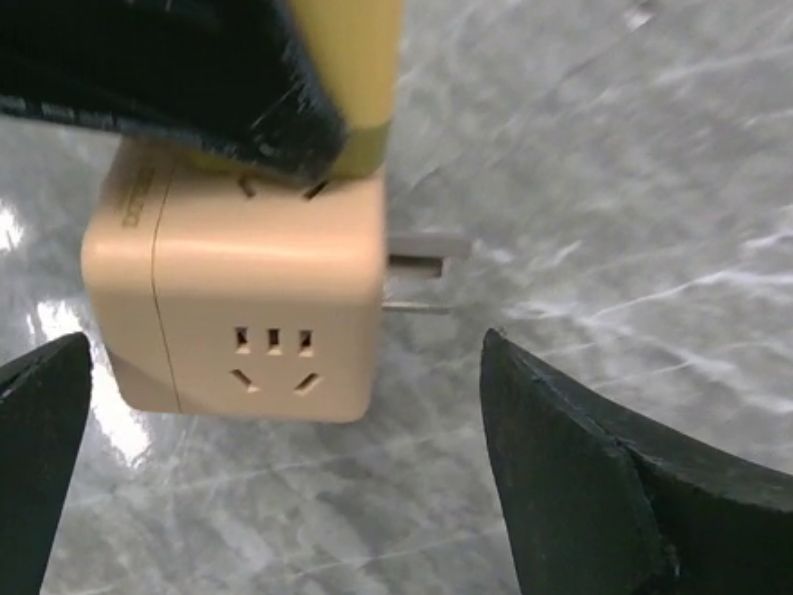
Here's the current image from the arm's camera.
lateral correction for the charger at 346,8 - Right.
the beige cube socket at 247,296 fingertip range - 2.3 centimetres.
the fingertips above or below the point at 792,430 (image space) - Above.
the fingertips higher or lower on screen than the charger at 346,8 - Lower.
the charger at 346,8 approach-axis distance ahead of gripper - 2.4 centimetres.
